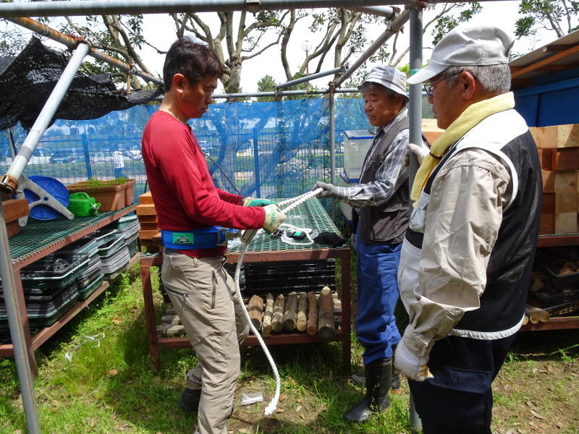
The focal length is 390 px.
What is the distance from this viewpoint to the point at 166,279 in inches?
88.0

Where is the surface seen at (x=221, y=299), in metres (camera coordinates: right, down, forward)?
(-0.39, 0.47, 2.24)

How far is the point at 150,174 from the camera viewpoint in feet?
6.64

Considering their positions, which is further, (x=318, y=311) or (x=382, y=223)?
(x=318, y=311)

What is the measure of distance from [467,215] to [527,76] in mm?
4281

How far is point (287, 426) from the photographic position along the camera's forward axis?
2.62 m

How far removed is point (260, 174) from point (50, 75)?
14.5 ft

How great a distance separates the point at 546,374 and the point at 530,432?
77 cm

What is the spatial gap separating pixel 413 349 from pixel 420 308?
18 centimetres

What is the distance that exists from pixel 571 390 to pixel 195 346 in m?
2.78

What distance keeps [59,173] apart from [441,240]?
8294 mm

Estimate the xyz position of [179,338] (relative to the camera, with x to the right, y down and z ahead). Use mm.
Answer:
(-887, 987, 3135)

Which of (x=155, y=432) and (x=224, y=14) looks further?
(x=224, y=14)

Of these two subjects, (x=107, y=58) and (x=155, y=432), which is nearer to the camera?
(x=155, y=432)

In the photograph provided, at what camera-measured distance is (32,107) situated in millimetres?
4293

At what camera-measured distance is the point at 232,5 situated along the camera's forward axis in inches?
77.8

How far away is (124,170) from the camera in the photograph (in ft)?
25.5

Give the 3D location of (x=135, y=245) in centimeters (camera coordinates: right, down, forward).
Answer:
(-222, 41, 560)

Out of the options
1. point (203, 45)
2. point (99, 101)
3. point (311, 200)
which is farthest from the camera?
point (311, 200)

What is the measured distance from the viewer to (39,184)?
4.39 metres

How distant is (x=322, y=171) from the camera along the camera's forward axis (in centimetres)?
779

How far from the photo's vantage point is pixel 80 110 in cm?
481

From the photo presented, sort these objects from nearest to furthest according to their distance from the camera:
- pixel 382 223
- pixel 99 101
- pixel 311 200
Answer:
1. pixel 382 223
2. pixel 99 101
3. pixel 311 200
